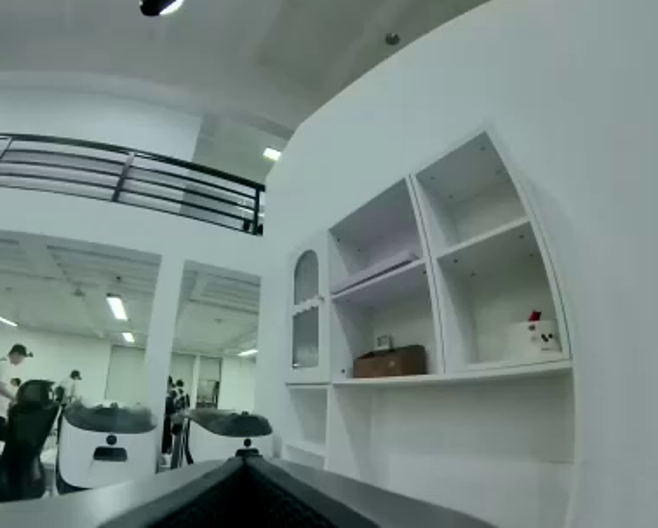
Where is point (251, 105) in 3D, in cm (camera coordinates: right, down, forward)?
(-102.4, -243.6, 368.7)

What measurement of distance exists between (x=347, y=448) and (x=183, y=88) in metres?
4.541

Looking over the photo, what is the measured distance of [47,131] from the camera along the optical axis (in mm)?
2028

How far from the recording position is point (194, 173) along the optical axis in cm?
291.8

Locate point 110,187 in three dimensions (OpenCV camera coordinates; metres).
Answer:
(-2.191, -0.932, 2.142)

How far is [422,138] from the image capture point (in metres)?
1.303

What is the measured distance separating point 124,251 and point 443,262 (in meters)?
2.421

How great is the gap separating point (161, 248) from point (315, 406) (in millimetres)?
1941

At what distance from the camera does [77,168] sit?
1.965 meters

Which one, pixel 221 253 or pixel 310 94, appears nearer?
pixel 221 253

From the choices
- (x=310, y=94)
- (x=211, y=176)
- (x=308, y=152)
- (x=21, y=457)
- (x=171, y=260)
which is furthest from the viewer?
(x=310, y=94)

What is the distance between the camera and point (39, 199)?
1.495 metres

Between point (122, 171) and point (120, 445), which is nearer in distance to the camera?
point (120, 445)

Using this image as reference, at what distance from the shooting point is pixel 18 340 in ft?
9.217

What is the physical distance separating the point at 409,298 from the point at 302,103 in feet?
13.144

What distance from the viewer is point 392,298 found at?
1043 mm

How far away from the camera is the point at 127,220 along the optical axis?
6.469 feet

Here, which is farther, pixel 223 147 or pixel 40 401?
pixel 223 147

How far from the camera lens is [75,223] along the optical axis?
1.662 meters

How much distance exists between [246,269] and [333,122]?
5.064 feet

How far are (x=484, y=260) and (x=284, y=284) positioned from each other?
1.576 metres

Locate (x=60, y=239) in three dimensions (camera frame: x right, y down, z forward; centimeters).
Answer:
(-229.1, -35.1, 155.6)

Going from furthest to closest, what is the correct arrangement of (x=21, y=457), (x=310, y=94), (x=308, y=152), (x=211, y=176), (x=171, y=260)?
(x=310, y=94)
(x=211, y=176)
(x=308, y=152)
(x=171, y=260)
(x=21, y=457)
